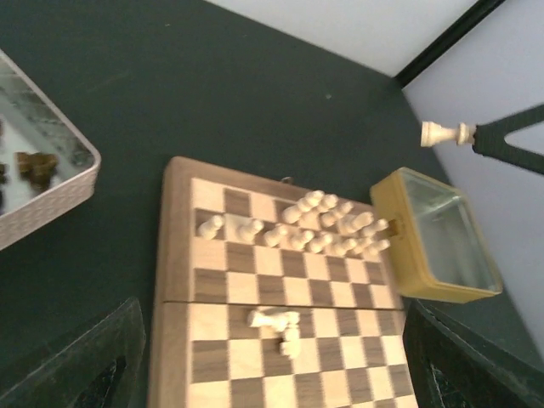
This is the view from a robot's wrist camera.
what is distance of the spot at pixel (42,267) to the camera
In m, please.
Roughly 0.246 m
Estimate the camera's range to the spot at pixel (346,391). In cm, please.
Roughly 30.9 cm
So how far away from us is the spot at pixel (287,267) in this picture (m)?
Roughly 0.339 m
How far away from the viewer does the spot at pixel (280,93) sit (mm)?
Roughly 519 mm
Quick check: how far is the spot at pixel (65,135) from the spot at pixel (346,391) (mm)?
Roughly 333 mm
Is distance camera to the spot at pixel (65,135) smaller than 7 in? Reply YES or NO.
NO
